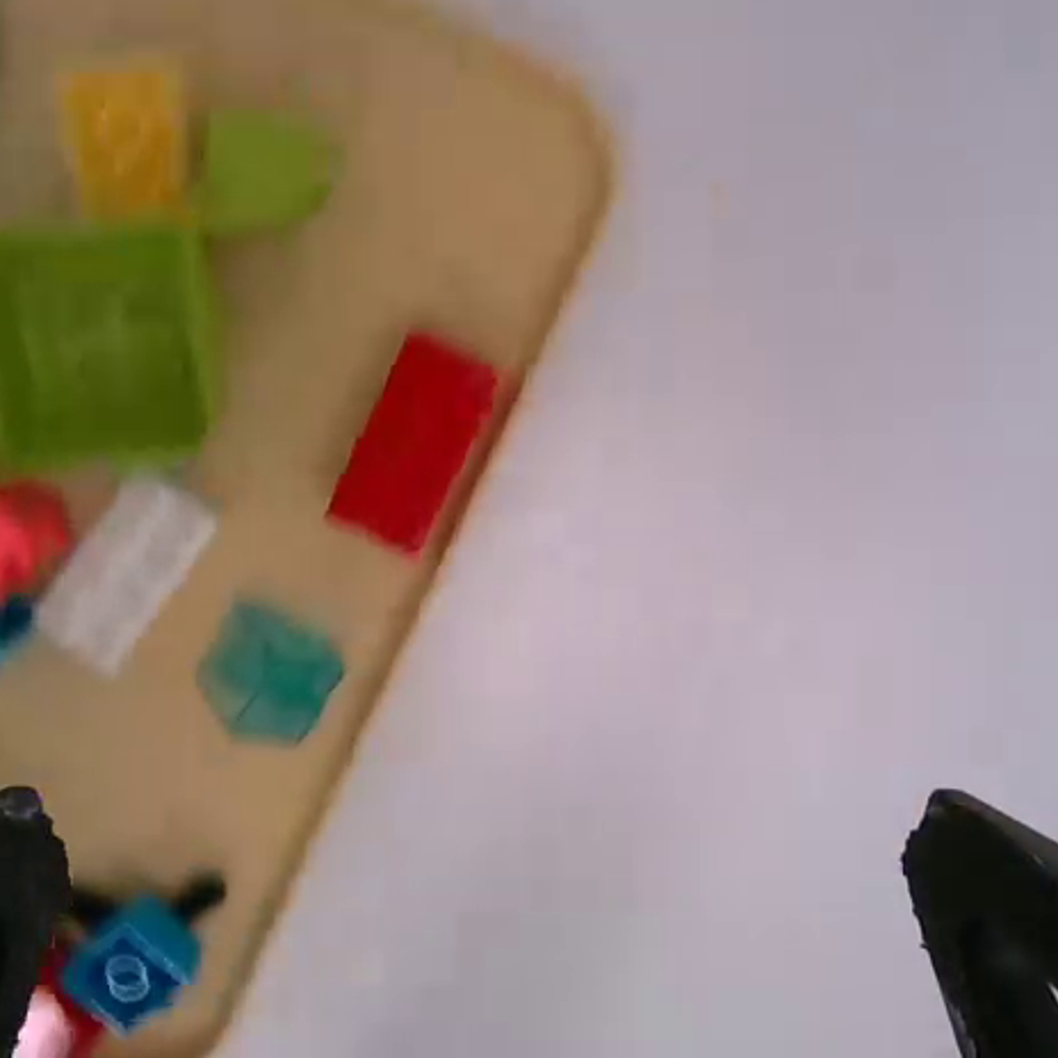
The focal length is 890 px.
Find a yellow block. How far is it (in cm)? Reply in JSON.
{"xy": [124, 112], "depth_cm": 24.5}
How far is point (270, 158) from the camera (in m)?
0.241
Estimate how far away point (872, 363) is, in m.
0.293
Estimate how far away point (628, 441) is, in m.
0.295
